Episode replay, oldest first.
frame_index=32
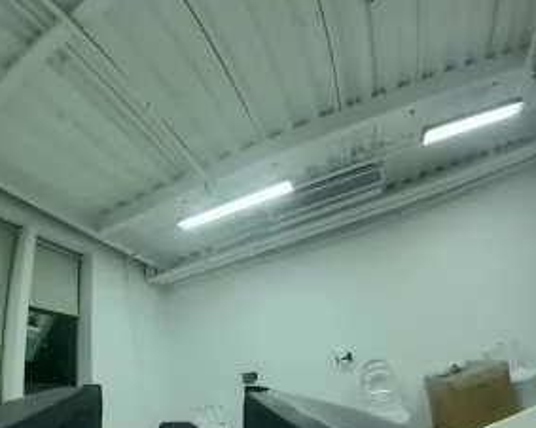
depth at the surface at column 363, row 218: 3.47 meters
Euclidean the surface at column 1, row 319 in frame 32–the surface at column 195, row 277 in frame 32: 2.68 meters
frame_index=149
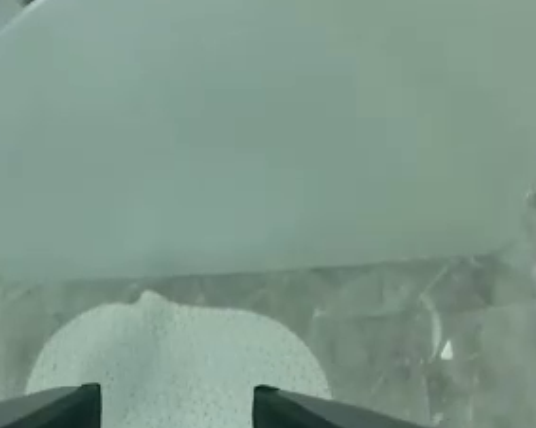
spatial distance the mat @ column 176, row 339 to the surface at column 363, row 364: 0.35 meters
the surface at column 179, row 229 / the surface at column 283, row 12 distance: 0.44 meters
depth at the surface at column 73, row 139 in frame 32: 1.89 meters
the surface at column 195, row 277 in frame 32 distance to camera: 4.01 meters
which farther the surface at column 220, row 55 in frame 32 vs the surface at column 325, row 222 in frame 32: The surface at column 325, row 222 in frame 32
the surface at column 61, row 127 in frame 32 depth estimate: 1.76 meters
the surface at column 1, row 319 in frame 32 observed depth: 1.57 meters
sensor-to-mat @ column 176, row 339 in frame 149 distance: 0.53 meters
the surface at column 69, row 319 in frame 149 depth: 0.62 meters
